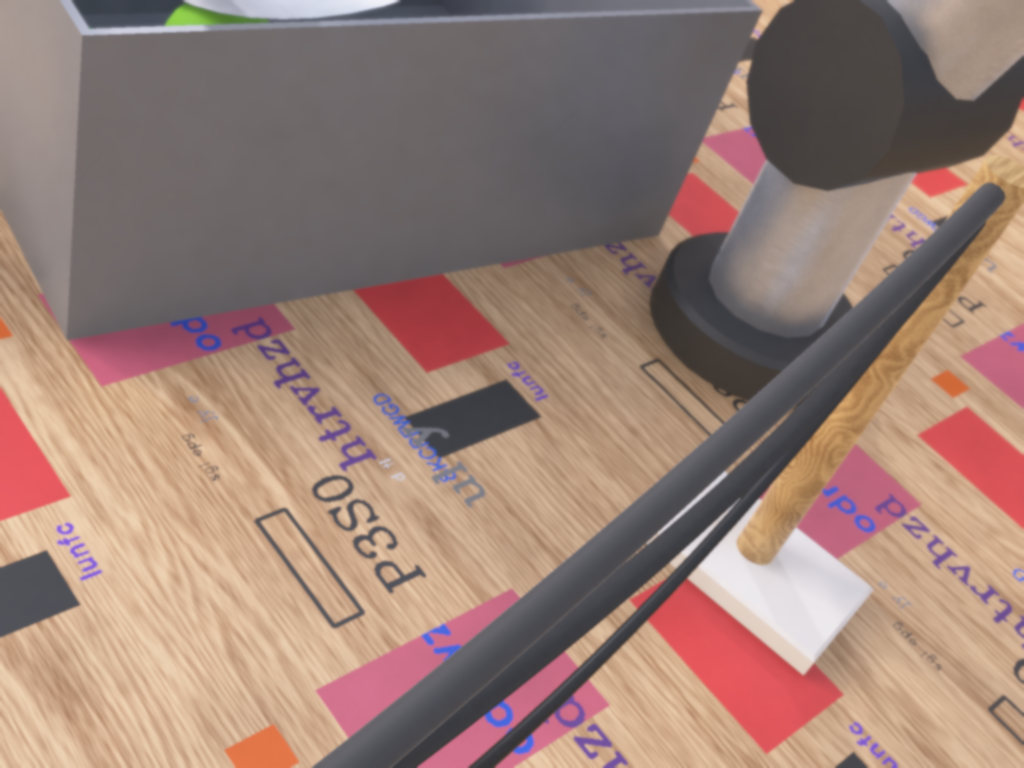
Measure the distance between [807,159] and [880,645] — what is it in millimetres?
252

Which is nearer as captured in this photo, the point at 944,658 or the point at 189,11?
the point at 944,658

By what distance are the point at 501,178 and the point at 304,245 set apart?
0.123 metres

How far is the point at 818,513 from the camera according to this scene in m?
0.662

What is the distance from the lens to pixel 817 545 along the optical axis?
0.621 meters

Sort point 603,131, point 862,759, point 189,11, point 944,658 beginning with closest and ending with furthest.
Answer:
point 862,759, point 944,658, point 189,11, point 603,131

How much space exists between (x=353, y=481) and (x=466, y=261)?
19.2cm

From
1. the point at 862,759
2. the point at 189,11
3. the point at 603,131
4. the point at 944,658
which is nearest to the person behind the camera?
the point at 862,759

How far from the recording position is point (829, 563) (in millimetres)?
614

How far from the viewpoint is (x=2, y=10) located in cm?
56.8

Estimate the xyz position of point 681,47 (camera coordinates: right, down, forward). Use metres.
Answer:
(0.098, -0.194, 0.690)

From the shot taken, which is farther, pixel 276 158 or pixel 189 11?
pixel 189 11

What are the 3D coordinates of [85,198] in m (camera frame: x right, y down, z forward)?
(-0.192, -0.084, 0.540)

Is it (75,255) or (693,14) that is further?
(693,14)

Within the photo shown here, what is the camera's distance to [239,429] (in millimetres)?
585

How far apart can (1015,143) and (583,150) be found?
0.584m

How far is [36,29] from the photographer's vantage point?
0.530 m

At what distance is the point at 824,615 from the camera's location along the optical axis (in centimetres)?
58.7

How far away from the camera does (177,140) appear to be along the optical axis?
544 mm

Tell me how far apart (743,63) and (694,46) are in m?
0.384

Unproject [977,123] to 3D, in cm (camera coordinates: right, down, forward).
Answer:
(24.2, -13.6, 62.2)

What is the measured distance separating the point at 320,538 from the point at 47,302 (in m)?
0.195

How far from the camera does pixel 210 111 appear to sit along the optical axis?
0.543 metres
